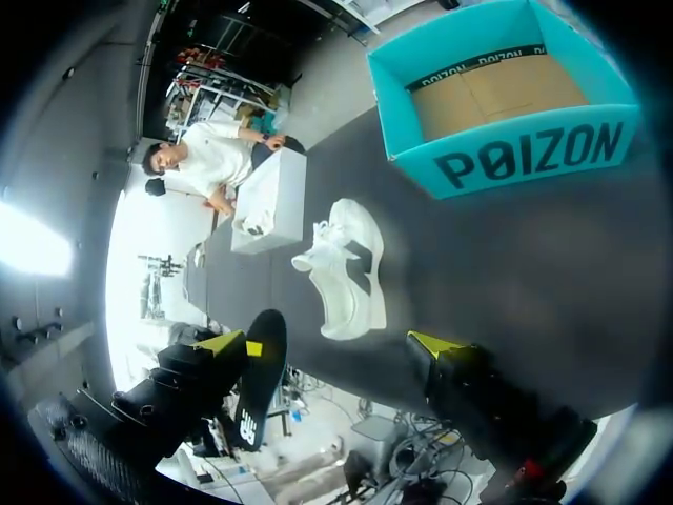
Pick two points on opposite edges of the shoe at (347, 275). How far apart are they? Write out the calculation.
Real span ≈ 23.0 cm
Edge pixels: (325, 221), (371, 330)
Apparent span = √((371 - 325)² + (330 - 221)²) = 118 px
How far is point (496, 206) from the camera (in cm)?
27.0
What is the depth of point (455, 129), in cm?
32.3
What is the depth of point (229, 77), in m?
2.227
